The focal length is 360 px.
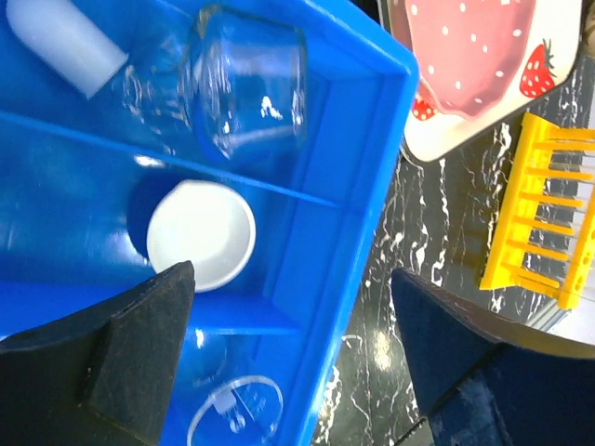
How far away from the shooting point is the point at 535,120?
1.465 feet

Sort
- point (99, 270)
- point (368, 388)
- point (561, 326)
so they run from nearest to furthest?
point (99, 270) < point (368, 388) < point (561, 326)

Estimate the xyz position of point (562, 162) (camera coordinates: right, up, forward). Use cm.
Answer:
(40.9, 10.0, 55.5)

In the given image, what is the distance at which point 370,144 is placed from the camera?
0.696 feet

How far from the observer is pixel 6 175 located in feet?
0.562

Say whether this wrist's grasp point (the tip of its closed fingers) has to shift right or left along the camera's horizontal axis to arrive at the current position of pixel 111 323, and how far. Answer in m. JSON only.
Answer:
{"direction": "left", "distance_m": 0.041}

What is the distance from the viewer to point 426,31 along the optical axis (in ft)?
0.975

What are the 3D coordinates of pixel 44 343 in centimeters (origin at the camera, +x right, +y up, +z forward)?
(-4.7, -2.2, 6.6)

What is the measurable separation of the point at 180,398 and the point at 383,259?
21.8 centimetres

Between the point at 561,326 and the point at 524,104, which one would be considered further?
the point at 561,326

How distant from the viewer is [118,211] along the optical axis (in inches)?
8.00

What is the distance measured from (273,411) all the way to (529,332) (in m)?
0.188

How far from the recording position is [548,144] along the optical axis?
1.461ft

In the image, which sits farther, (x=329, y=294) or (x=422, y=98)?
(x=422, y=98)

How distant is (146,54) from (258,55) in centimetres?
7.0

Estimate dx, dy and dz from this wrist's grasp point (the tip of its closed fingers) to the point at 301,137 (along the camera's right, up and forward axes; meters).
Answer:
(0.003, 0.065, 0.037)

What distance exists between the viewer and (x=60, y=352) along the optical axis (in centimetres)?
6.4

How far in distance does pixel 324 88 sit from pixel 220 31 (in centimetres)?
10.3

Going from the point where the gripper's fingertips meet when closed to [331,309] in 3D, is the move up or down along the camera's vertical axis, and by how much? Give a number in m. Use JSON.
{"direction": "down", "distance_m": 0.030}

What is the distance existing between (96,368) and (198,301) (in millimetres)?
146

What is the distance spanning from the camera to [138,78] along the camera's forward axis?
18.7cm

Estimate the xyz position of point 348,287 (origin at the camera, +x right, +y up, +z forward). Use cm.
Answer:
(2.8, -3.5, 21.0)

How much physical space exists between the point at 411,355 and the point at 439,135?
0.913 feet

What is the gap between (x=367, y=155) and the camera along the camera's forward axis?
213mm

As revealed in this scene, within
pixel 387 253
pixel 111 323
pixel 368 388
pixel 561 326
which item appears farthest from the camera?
pixel 561 326

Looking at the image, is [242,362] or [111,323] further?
[242,362]

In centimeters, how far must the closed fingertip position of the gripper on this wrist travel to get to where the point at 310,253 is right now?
8.4
